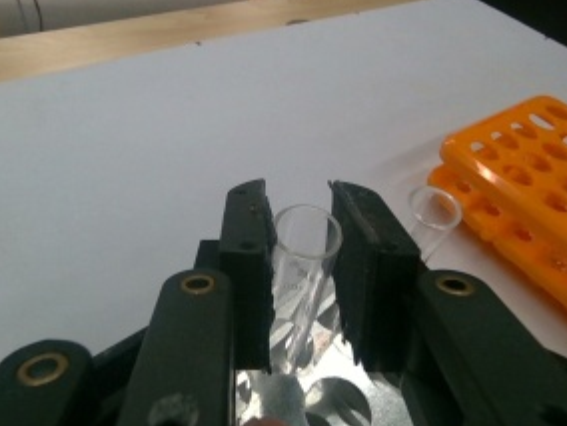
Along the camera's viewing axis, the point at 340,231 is 96 mm out.
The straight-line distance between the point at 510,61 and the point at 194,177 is 376 mm.
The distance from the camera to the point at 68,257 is 217 mm.
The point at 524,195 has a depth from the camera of 239 mm.
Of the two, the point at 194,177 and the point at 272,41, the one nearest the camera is the point at 194,177.
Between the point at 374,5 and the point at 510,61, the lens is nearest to the point at 510,61.
